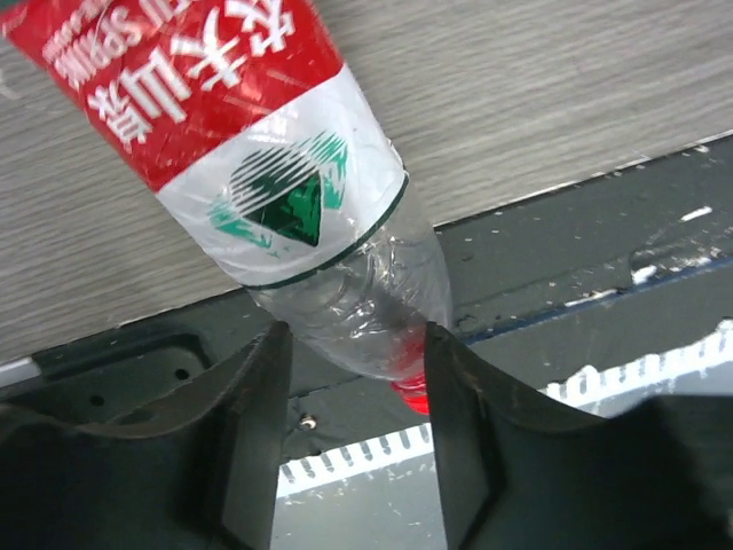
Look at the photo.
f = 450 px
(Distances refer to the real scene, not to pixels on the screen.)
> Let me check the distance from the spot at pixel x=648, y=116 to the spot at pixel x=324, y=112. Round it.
About 14 cm apart.
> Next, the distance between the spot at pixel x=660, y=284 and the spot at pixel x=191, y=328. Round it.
About 22 cm.
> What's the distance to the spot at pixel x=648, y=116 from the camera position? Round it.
It's about 18 cm away.
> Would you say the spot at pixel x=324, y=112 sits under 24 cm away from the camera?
yes
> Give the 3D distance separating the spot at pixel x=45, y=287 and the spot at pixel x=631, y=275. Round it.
Estimated: 26 cm.
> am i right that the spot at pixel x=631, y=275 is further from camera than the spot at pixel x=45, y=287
yes
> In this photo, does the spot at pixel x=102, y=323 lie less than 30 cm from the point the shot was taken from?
yes
